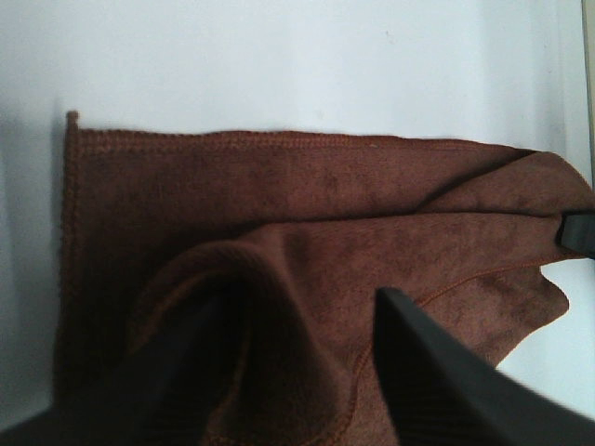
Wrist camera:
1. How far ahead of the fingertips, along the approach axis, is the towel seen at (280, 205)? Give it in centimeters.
4.8 cm
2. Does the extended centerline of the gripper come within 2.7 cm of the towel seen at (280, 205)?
yep
